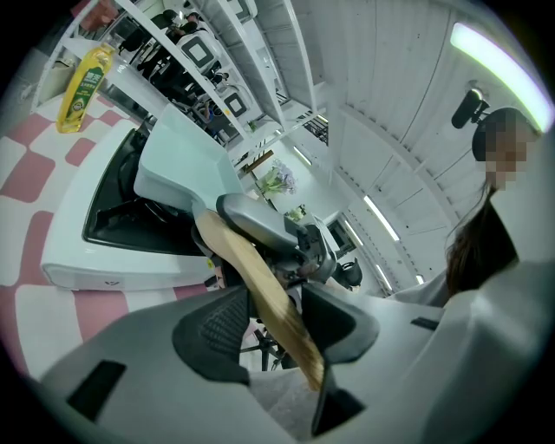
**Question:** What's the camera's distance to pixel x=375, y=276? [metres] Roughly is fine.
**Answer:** 4.8

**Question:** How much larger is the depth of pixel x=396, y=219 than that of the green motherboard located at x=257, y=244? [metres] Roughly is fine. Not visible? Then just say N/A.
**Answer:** N/A

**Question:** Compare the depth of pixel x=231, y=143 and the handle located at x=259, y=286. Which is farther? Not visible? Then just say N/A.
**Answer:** pixel x=231, y=143

